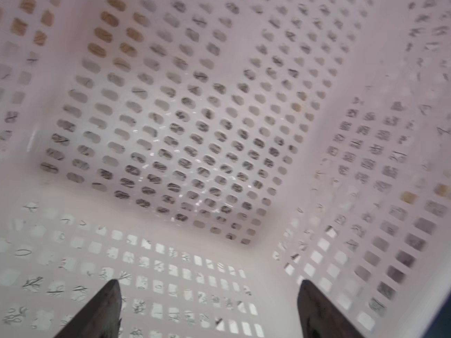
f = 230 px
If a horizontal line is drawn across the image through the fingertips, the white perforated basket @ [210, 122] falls above it.
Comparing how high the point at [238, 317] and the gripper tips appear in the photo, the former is lower.
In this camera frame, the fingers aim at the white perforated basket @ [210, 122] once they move up.
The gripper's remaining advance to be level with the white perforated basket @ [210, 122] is 108 millimetres.
